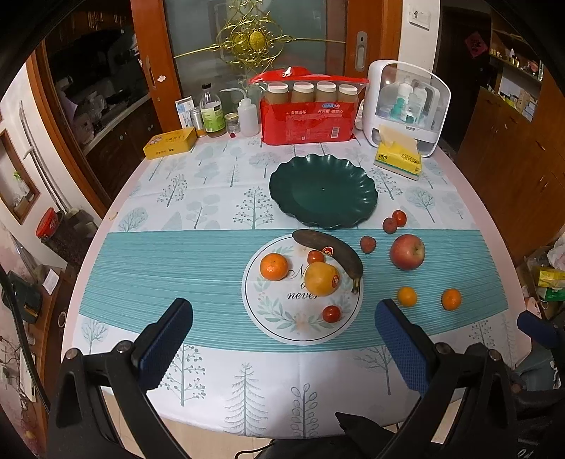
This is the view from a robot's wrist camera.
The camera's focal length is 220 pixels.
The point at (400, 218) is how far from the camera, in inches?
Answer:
15.7 in
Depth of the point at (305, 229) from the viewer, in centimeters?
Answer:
39.0 cm
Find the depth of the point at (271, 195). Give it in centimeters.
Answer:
44.3 cm
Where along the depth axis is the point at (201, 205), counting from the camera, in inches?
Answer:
18.6 in
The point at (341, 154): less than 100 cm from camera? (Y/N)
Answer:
Y
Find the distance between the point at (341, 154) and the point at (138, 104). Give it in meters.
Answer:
1.849 m
